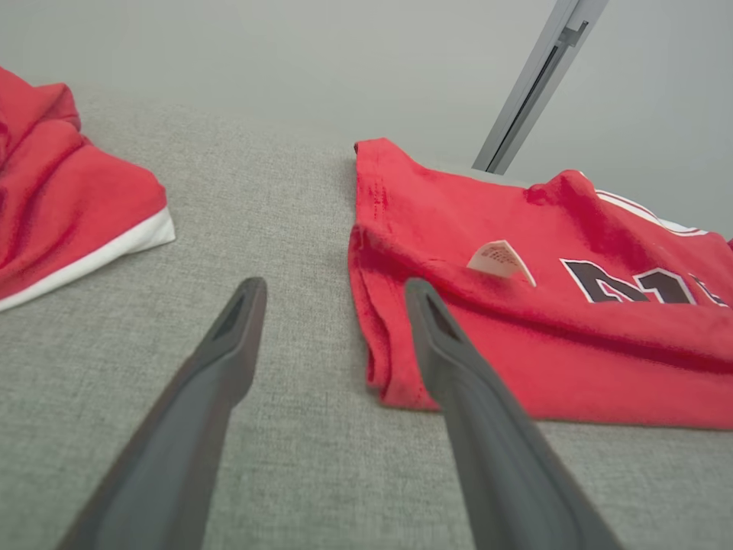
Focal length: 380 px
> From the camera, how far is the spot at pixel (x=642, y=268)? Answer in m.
About 0.264 metres
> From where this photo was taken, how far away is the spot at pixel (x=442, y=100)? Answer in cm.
About 61.3 centimetres
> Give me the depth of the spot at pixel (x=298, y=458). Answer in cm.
About 12.5 centimetres
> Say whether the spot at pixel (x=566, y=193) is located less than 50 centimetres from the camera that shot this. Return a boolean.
True
